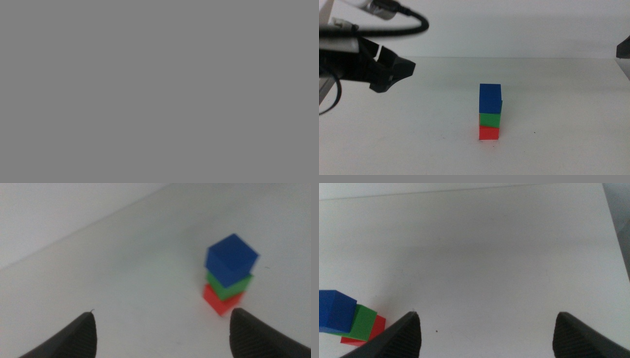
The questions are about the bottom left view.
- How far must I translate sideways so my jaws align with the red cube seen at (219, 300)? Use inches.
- The TCP must translate sideways to align with the red cube seen at (219, 300), by 4.3 inches right.
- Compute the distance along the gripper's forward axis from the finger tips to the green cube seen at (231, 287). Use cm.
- Moving straight along its axis, the tool tip reaches the level of the green cube seen at (231, 287) after 21.6 centimeters.
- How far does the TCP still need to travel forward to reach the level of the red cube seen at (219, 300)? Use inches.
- The fingertips would draw level with the red cube seen at (219, 300) after a forward move of 9.6 inches.
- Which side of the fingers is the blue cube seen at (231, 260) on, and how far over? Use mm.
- Laterally, the blue cube seen at (231, 260) lies away from the gripper tips by 105 millimeters right.
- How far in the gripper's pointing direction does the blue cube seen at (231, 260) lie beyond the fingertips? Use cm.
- Depth-wise, along the approach, the blue cube seen at (231, 260) lies in front of the fingers by 19.8 centimeters.
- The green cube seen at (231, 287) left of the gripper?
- No.
